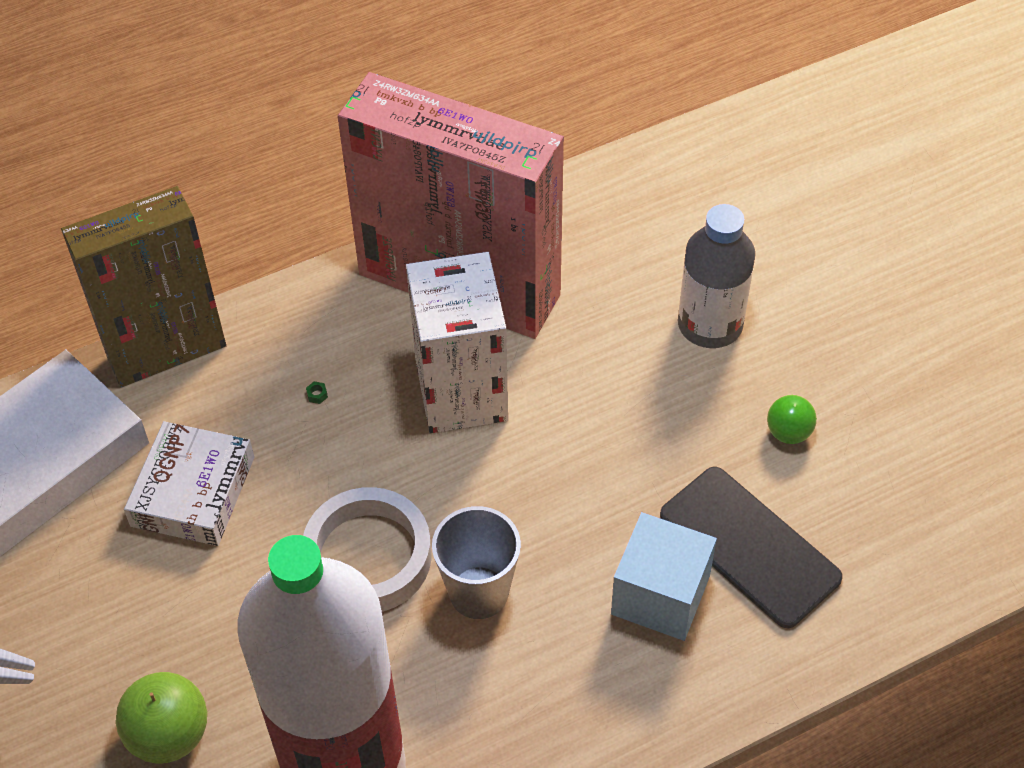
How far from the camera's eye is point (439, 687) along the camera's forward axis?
48.91 inches

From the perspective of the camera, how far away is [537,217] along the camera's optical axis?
130.1 centimetres

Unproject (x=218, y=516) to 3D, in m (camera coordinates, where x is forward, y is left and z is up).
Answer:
(1.298, 0.228, -0.103)

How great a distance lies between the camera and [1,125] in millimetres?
2639

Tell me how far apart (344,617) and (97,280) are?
43.7 centimetres

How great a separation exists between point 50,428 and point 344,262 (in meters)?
0.299

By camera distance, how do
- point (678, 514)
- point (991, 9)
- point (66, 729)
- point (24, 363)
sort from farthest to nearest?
point (24, 363) > point (991, 9) > point (678, 514) > point (66, 729)

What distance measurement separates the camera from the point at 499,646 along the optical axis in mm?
1261

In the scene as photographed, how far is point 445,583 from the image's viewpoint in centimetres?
124.1

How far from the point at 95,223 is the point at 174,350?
0.154 m

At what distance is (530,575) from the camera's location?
1296 mm

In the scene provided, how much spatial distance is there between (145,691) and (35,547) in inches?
7.84

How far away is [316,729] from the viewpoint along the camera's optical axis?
1042 mm

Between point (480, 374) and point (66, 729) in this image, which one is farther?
point (480, 374)

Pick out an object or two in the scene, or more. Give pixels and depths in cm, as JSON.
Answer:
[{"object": "box", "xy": [454, 193], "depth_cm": 131.7}, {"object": "nut", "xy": [316, 387], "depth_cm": 139.5}]

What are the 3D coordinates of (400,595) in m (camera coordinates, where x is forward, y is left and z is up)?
(1.272, 0.085, -0.161)

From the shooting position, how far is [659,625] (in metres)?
1.258

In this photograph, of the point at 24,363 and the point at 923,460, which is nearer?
the point at 923,460
